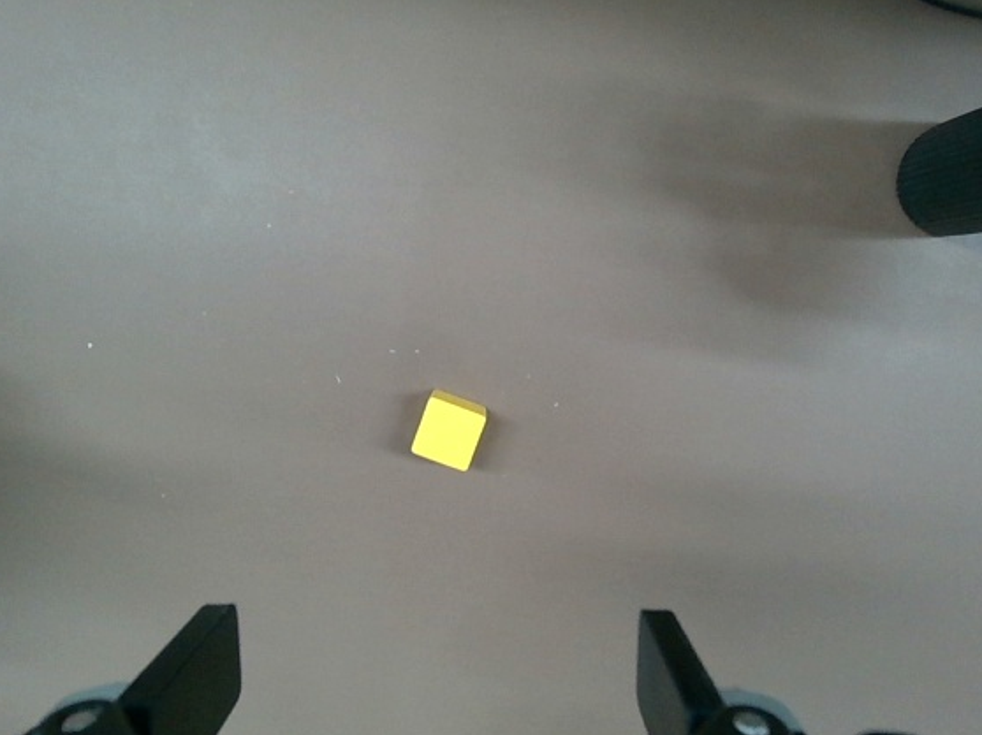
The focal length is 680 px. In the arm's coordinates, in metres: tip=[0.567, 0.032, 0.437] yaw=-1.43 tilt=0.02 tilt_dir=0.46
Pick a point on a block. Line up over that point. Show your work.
Block: pixel (451, 429)
Going straight down, the gripper lands at: (475, 396)
Gap right in the picture ~ -0.020 m
Gap up in the picture ~ -0.021 m
Picture right, in the arm's axes = (cos(yaw), sin(yaw)) = (cos(-1.43), sin(-1.43)) = (0.140, -0.990)
Picture up, in the arm's axes = (-sin(yaw), cos(yaw)) = (0.990, 0.140)
Move = gap right * picture right + gap up * picture up = -0.020 * (0.140, -0.990) + (-0.021) * (0.990, 0.140) = (-0.024, 0.017) m
New position = tip + move = (0.567, 0.032) + (-0.024, 0.017) = (0.543, 0.049) m
Distance to move = sqrt((-0.024)**2 + 0.017**2) = 0.029 m
Lined up before the move (within 0.02 m)? 0.029 >= 0.02, so no
